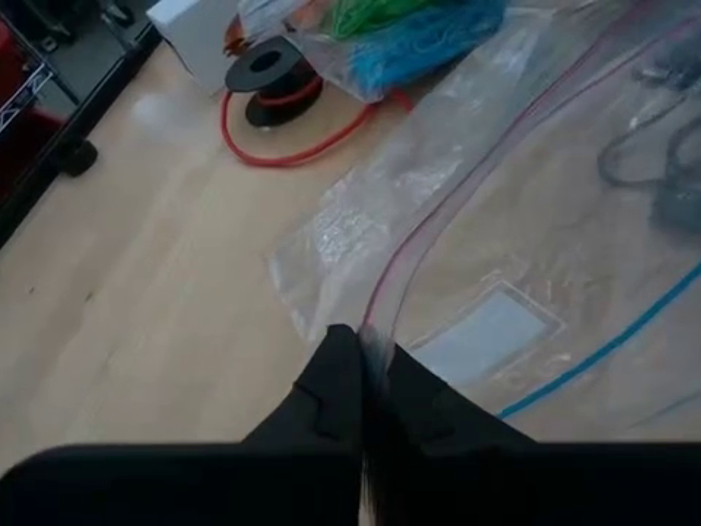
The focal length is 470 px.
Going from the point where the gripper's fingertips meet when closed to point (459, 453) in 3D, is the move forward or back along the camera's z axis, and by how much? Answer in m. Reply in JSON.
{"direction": "back", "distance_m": 0.054}

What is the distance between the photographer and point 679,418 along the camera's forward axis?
16.5cm

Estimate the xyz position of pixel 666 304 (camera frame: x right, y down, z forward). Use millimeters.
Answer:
(120, 16, 187)

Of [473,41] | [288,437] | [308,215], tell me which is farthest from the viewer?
[473,41]

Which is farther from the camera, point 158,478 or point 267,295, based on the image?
point 267,295

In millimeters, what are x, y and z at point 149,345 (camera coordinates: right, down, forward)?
(-118, 48, 268)

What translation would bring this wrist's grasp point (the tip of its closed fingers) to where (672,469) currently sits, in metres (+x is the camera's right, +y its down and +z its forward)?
(0.022, -0.004, -0.073)

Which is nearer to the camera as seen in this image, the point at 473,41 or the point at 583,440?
the point at 583,440

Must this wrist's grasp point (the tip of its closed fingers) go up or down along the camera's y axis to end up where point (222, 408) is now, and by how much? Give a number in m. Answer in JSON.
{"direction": "down", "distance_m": 0.051}

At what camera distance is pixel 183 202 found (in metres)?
0.34

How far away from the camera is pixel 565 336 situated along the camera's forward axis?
192 mm

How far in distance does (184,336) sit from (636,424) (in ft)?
0.71

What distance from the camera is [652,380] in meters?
0.17

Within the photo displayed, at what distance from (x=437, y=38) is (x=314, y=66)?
0.272 feet

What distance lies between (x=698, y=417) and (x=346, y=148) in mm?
227

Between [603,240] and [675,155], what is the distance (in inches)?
2.00

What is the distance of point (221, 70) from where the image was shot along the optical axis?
402mm

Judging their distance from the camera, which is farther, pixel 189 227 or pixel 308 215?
pixel 189 227

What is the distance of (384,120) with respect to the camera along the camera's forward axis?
31.3 centimetres

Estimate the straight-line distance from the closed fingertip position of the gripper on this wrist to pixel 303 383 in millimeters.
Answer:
34

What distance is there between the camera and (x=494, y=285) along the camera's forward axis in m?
0.22

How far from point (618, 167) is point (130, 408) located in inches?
10.72

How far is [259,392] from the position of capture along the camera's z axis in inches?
8.89

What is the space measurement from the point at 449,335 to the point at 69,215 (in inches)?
13.64

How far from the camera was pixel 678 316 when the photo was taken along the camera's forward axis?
0.18m

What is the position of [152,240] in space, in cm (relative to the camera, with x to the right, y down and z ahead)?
(-14.1, -1.6, 32.8)

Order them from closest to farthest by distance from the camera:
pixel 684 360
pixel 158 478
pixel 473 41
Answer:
pixel 158 478 < pixel 684 360 < pixel 473 41
